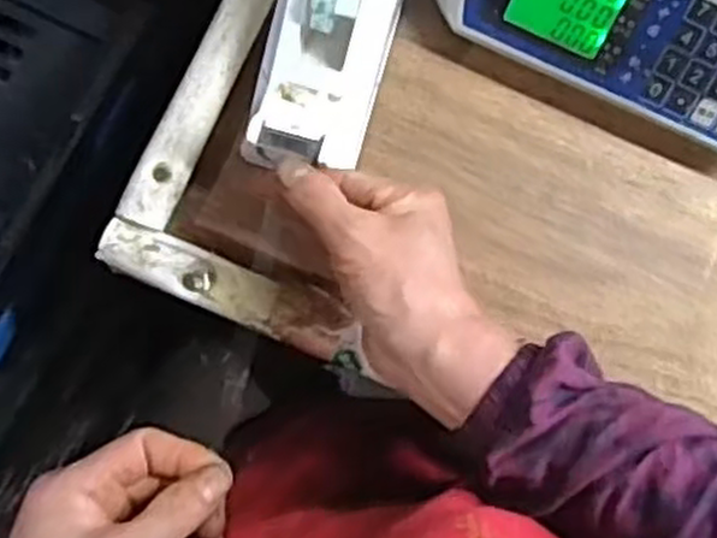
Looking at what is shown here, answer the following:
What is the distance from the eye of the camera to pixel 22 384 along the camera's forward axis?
705 millimetres

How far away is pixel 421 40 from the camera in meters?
0.51

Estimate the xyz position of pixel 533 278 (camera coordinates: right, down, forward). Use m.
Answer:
(0.104, 0.005, 0.519)

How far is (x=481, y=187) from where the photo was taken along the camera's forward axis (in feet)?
1.70

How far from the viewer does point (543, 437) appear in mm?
376

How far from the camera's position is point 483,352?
39.9 centimetres

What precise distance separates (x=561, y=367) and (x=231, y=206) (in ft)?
0.72

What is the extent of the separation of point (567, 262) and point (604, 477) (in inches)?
6.90

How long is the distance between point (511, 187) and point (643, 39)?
0.382ft

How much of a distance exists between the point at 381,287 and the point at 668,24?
0.21m

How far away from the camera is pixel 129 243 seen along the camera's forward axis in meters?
0.50

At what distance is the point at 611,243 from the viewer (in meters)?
0.51

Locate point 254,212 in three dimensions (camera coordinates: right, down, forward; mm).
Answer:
(-55, -33, 513)

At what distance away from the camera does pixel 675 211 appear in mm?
512

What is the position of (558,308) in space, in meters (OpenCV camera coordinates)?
(0.118, 0.023, 0.520)

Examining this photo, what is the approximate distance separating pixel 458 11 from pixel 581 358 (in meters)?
0.20

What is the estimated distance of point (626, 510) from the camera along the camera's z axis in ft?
1.20
